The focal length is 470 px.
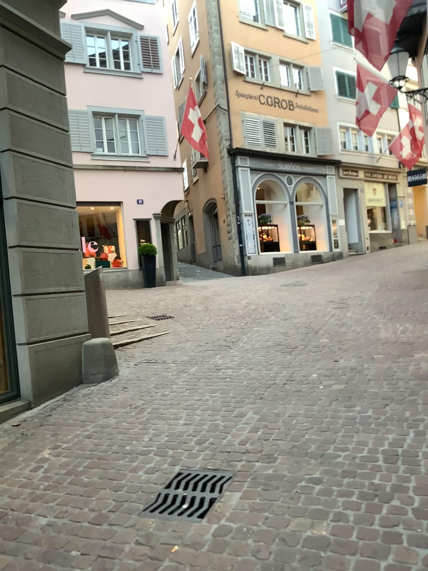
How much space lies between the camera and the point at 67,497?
273cm

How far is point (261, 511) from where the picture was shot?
7.67ft

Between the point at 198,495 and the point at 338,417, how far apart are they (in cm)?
127

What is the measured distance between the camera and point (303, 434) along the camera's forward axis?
3166 millimetres

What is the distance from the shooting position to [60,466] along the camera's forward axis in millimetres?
3164

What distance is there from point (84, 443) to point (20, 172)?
277 cm

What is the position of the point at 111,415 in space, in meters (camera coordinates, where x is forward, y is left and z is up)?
(4.05, 0.87, -1.16)

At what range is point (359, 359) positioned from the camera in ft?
15.8

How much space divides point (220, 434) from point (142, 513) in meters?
1.00

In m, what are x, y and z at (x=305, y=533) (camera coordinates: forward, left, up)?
(2.11, -0.41, -1.14)

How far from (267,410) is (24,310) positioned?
254 cm

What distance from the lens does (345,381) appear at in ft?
13.6

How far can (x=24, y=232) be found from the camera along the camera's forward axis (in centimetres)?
467

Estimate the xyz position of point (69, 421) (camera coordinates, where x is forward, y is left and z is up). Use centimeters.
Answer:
(402, 123, -121)

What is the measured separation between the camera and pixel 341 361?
15.9 ft

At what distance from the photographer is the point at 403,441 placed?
2852 millimetres

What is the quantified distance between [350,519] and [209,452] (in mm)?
1158
